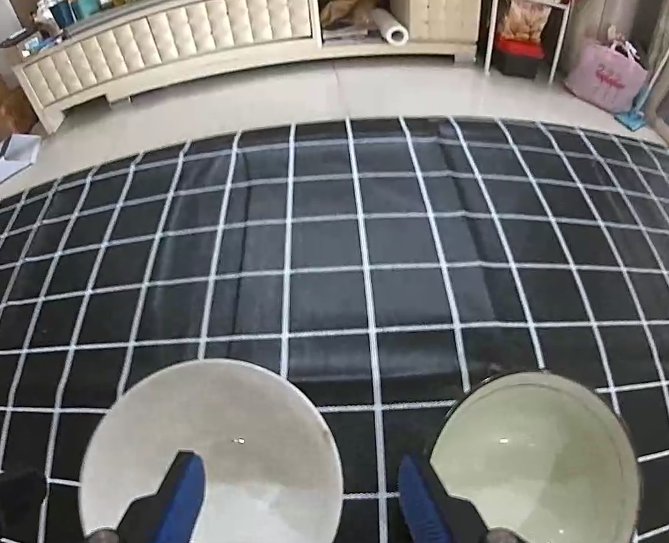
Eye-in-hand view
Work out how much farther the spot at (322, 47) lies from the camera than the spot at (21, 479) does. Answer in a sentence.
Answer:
The difference in camera distance, the spot at (322, 47) minus the spot at (21, 479), is 124.8 cm.
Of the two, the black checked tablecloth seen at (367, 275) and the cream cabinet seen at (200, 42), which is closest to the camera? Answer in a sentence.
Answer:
Between the black checked tablecloth seen at (367, 275) and the cream cabinet seen at (200, 42), the lens is nearest to the black checked tablecloth.
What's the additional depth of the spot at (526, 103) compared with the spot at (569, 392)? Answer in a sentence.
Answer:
The additional distance from the camera to the spot at (526, 103), beyond the spot at (569, 392), is 109.3 cm.
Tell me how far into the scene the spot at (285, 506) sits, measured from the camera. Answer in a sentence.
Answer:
The picture puts the spot at (285, 506) at a depth of 17.4 cm.
